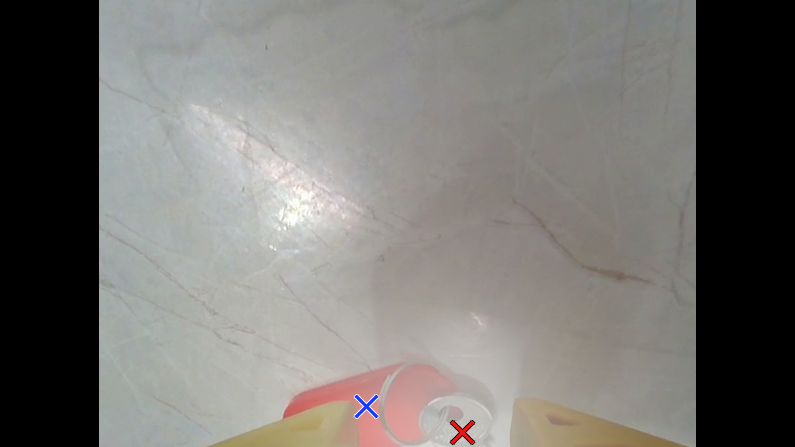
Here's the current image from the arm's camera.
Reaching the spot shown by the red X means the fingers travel one centimetre right, one centimetre down and one centimetre forward.
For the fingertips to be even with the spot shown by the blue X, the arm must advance one centimetre.
